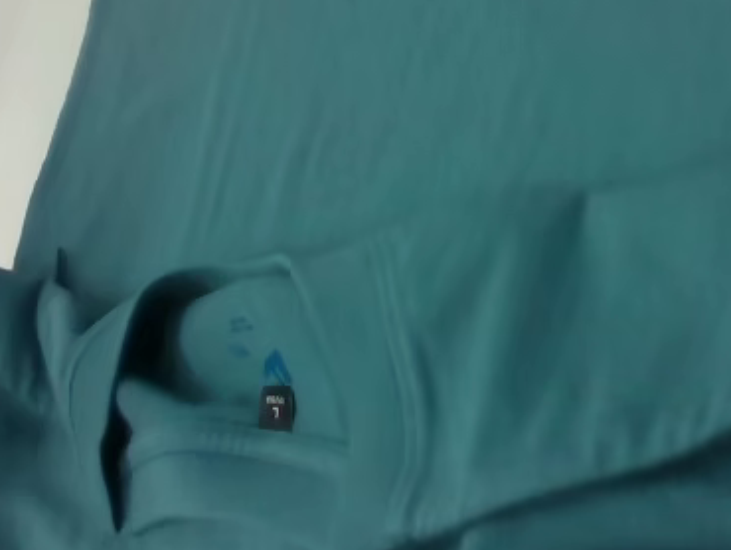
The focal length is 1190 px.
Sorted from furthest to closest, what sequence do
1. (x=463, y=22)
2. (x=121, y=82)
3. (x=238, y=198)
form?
(x=121, y=82) → (x=238, y=198) → (x=463, y=22)

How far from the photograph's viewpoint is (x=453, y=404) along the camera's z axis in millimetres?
300

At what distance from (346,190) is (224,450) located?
92 mm

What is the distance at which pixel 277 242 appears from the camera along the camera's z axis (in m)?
0.422

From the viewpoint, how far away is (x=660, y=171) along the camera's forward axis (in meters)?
0.290

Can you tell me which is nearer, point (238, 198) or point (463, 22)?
point (463, 22)

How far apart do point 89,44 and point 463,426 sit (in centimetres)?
42.0

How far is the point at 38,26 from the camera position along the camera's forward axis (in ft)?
2.467

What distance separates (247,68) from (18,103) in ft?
0.966

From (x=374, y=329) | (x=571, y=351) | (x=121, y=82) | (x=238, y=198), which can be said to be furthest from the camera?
(x=121, y=82)

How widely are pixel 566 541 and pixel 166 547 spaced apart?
16.8 cm

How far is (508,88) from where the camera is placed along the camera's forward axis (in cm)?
34.7

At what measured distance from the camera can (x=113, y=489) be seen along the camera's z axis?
1.396 ft

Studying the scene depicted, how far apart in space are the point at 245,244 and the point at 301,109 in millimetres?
53

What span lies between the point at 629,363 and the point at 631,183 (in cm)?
4.9

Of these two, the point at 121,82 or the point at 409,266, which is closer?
the point at 409,266

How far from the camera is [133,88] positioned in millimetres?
570

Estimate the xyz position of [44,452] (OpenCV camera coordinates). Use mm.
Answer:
(-126, 69, 487)

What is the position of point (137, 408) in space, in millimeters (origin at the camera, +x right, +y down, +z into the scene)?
(-76, 45, 410)

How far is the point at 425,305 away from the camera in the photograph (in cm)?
32.2

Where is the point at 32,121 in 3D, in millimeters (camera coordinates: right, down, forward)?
(-191, -89, 700)

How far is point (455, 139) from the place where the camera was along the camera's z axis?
1.175 ft

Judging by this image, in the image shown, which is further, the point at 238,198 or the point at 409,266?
the point at 238,198
